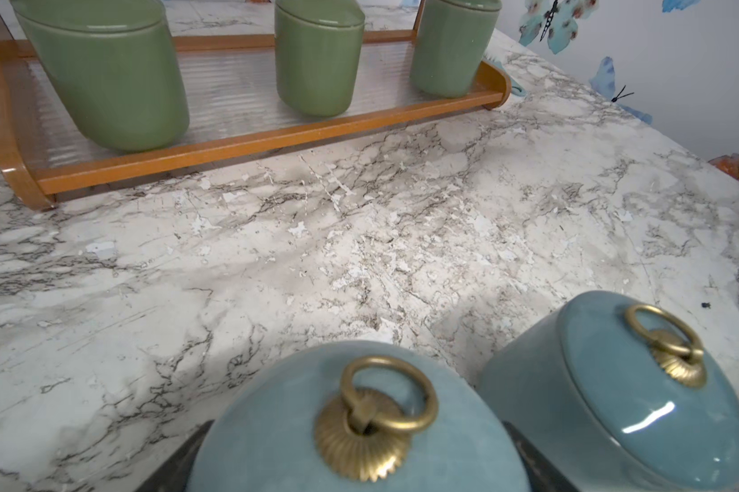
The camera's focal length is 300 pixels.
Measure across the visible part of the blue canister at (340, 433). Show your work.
Real size ≈ 7.4 cm
Endpoints: (208, 433), (506, 433)
Size in the image = 506 - 208 = 298 px
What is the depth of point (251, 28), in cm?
41.7
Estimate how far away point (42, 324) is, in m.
0.16
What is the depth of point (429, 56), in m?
0.33
